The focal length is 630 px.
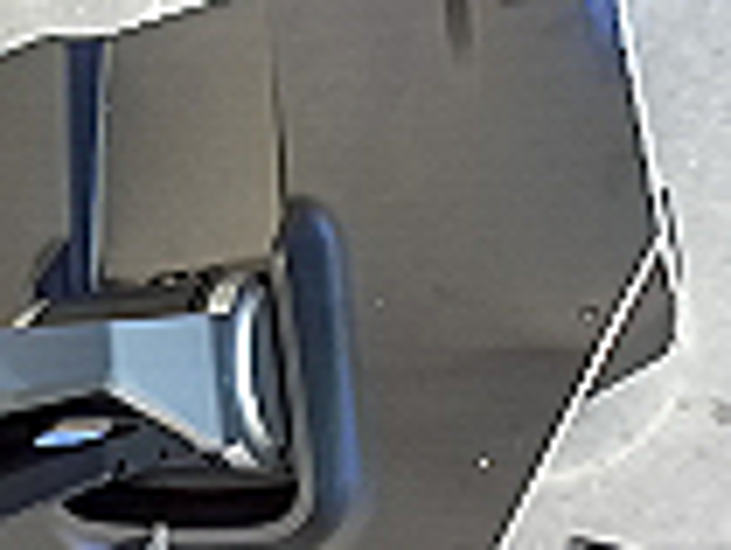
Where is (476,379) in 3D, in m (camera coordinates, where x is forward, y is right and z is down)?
(0.399, 0.067, 0.064)

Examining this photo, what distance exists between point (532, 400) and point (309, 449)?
0.139m

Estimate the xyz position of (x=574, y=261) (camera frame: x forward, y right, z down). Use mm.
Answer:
(398, 124, -9)

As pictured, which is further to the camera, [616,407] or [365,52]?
[616,407]

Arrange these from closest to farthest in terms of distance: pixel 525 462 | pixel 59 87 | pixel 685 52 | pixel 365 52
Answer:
pixel 525 462
pixel 365 52
pixel 59 87
pixel 685 52

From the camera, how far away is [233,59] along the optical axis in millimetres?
523

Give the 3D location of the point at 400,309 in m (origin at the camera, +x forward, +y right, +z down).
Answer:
(0.412, 0.021, 0.022)

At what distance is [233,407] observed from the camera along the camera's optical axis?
35.4cm

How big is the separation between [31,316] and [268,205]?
0.620 ft

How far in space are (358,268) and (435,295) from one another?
0.053m

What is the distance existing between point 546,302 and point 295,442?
0.176 meters

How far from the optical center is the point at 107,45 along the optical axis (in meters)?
0.556

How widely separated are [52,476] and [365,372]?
0.207 meters

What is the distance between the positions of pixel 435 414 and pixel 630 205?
6.70 inches

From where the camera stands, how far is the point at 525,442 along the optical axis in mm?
390

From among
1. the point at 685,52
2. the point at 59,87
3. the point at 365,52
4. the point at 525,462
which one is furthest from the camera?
the point at 685,52

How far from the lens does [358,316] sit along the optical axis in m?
0.416

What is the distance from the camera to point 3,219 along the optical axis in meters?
0.512

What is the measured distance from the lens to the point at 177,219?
1.666 feet

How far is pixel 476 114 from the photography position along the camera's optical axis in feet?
1.372

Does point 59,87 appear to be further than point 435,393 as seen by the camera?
Yes

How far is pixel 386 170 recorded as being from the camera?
1.395ft

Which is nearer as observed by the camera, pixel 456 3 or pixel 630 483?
pixel 456 3
